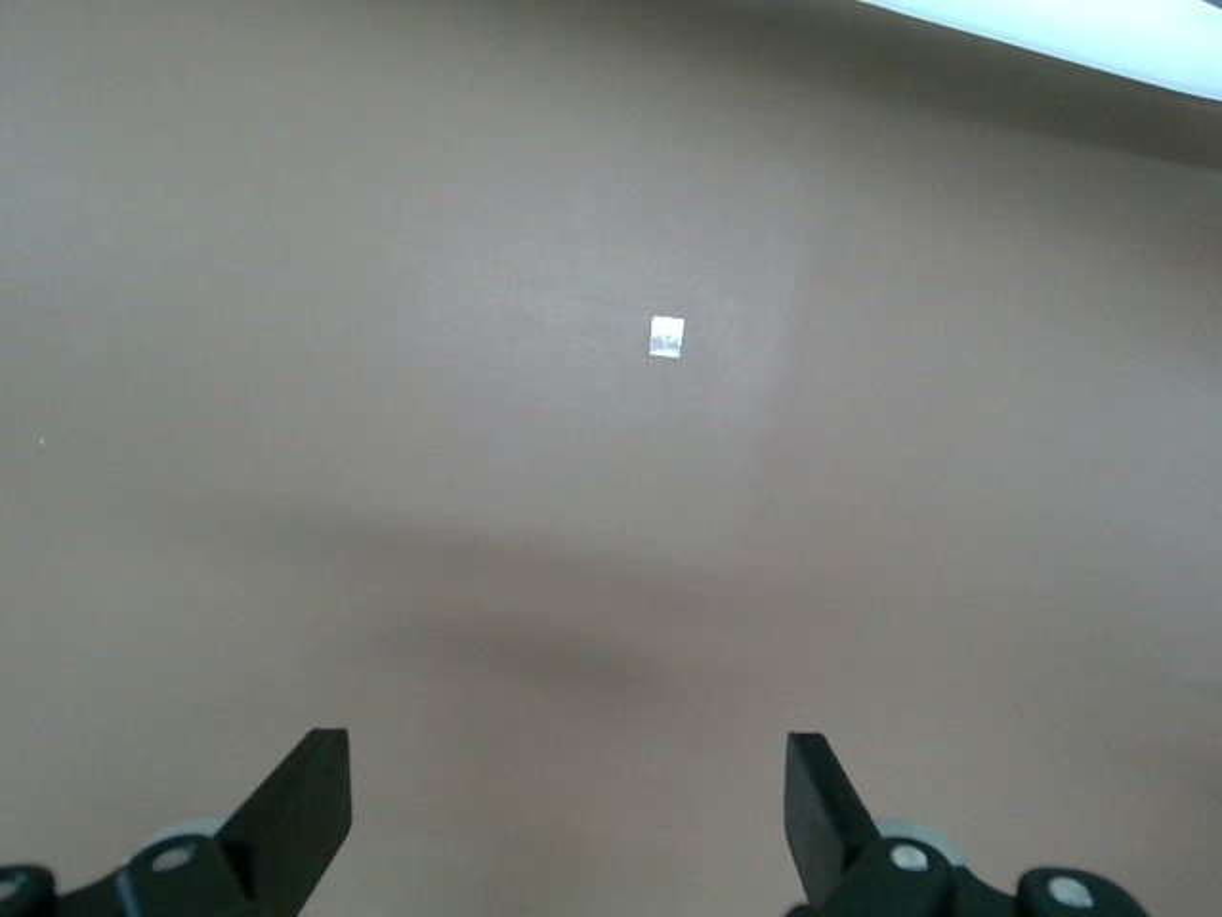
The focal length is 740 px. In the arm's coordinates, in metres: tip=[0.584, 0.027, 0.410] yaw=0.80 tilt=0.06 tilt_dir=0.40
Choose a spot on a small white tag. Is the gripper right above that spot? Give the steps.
Small white tag: at (667, 339)
Where the gripper would land: (576, 489)
Gap right in the image ~ 0.072 m
Gap up in the image ~ 0.114 m
Image right, in the arm's axes = (cos(yaw), sin(yaw)) = (cos(0.80), sin(0.80)) = (0.697, 0.717)
Image up, in the arm's axes = (-sin(yaw), cos(yaw)) = (-0.717, 0.697)
Move = gap right * image right + gap up * image up = 0.072 * (0.697, 0.717) + 0.114 * (-0.717, 0.697) = (-0.032, 0.131) m
Goal = tip + move = (0.584, 0.027) + (-0.032, 0.131) = (0.552, 0.158) m
Length of the move = sqrt((-0.032)**2 + 0.131**2) = 0.135 m
Lined up (within 0.02 m)? 0.135 >= 0.02, so no
